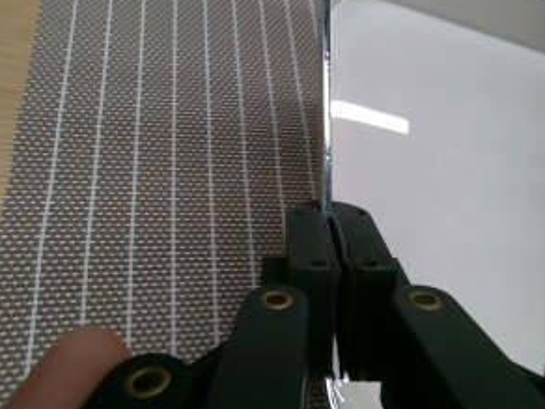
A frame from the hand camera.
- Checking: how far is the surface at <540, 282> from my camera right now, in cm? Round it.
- 14 centimeters.
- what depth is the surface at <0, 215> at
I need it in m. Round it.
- 0.13 meters.
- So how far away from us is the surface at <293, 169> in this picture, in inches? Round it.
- 6 inches.
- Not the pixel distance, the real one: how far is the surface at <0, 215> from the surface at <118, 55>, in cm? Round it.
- 7 centimeters.
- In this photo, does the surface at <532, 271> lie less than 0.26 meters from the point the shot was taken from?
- Yes.
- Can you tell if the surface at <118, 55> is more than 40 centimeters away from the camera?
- No.
